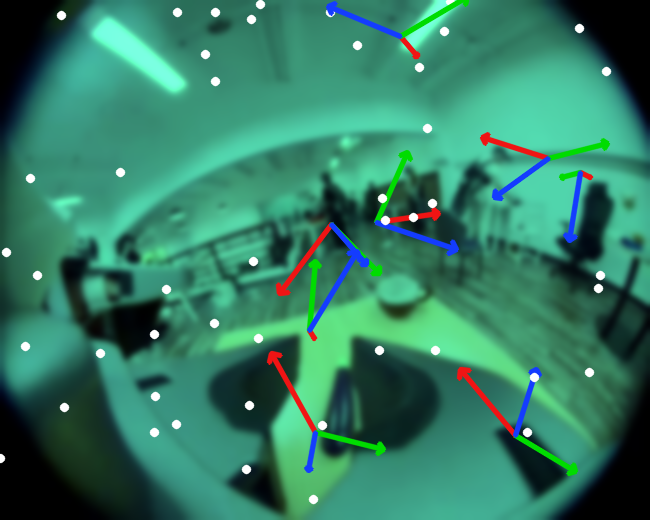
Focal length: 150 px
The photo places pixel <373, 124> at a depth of 2.15 meters.
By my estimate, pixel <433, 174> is 3.18 meters from the camera.
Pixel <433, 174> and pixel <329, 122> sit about 2.91 meters from each other.
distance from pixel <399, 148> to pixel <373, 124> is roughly 2.50 meters
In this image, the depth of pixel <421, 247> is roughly 2.65 meters.
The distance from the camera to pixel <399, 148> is 3.90 meters.
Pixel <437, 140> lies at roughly 2.35 meters from the camera.
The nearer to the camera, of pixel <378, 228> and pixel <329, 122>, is pixel <329, 122>.
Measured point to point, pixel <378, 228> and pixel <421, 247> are 2.53 meters apart.
